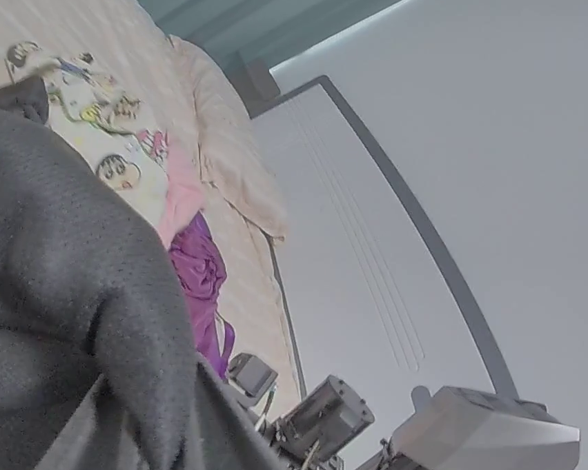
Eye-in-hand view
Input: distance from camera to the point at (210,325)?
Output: 51.8 cm
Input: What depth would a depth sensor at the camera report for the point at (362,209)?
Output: 107.2 cm
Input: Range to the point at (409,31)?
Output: 144.9 cm
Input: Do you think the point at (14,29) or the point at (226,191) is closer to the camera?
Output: The point at (14,29)
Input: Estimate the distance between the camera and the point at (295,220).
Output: 112.4 cm
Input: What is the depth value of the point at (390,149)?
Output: 116.9 cm
